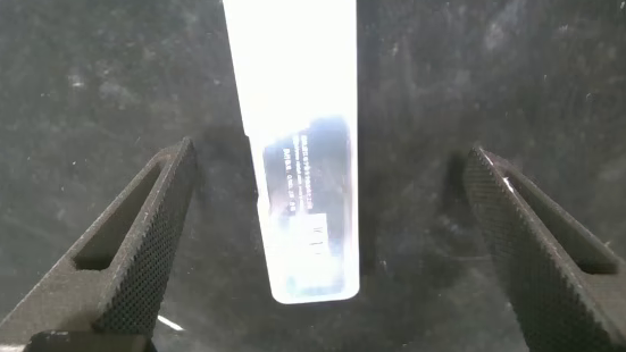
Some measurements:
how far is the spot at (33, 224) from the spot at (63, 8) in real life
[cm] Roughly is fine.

Approximately 8 centimetres.

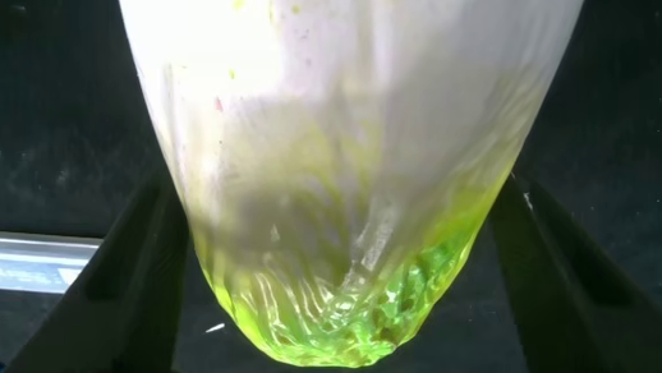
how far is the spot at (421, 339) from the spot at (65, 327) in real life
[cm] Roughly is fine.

Approximately 21 centimetres.

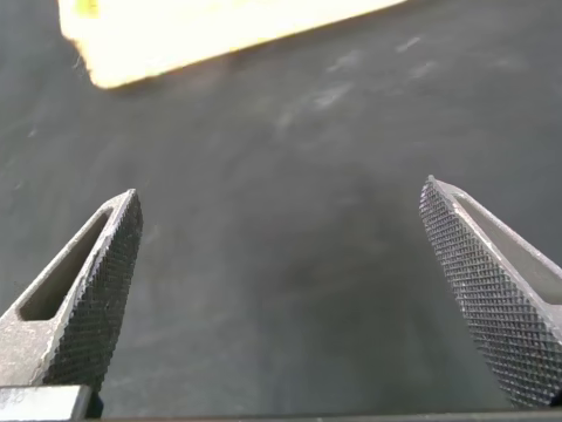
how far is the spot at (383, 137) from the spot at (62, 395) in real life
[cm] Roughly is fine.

Approximately 33 centimetres.

